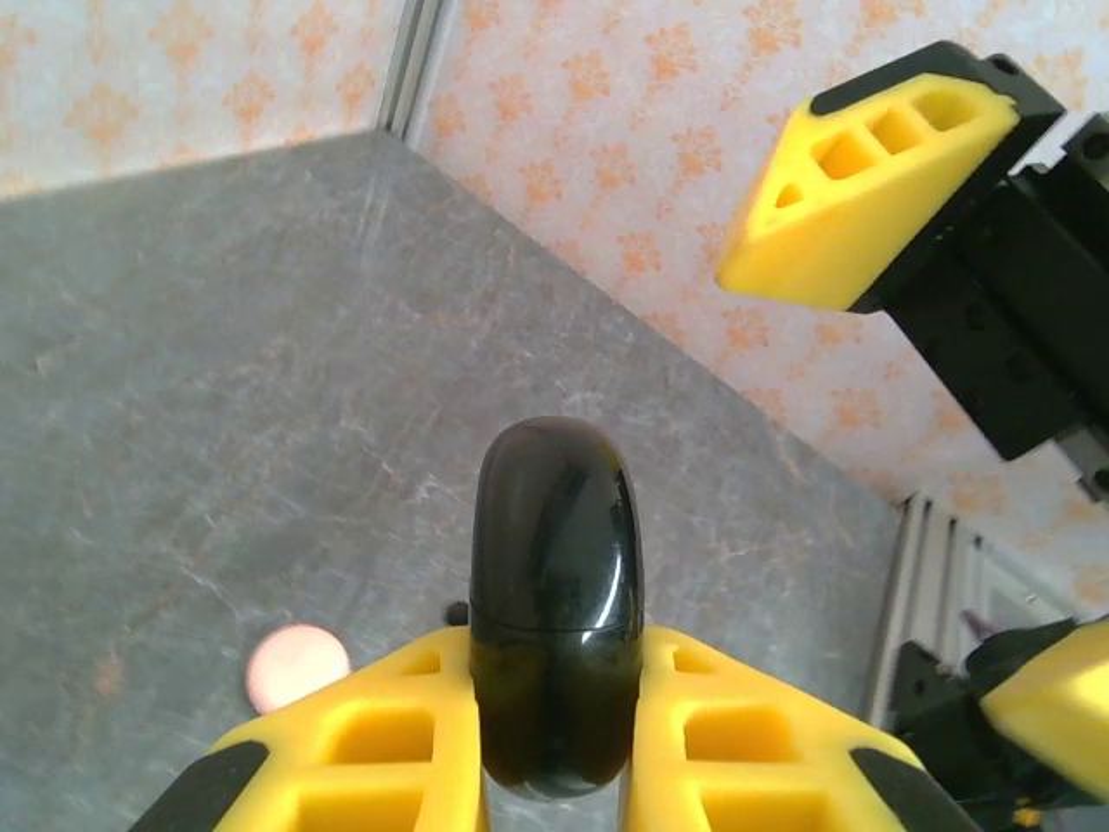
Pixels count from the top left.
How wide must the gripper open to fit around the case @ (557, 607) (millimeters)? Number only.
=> 19
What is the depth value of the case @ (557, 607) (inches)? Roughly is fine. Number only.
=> 3
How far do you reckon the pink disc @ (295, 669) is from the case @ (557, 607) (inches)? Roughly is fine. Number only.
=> 12
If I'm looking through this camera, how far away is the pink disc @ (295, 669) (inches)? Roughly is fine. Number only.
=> 13
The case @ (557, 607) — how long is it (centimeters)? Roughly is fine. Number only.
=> 4
